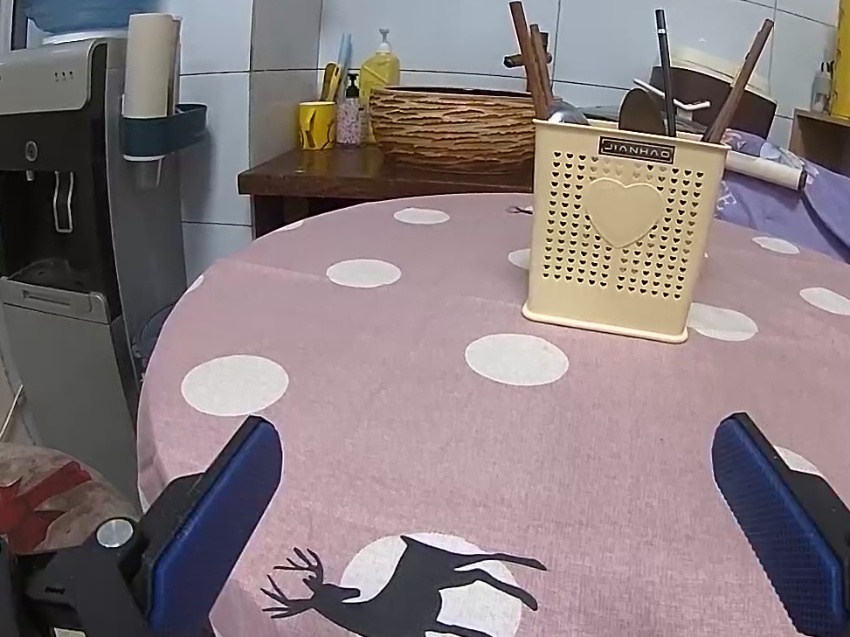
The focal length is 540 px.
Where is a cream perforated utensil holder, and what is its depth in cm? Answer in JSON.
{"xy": [626, 225], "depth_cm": 38.2}
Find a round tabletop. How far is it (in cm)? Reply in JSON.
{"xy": [583, 469], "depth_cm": 26.3}
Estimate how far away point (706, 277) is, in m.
0.544
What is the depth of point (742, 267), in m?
0.588
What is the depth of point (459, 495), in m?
0.240
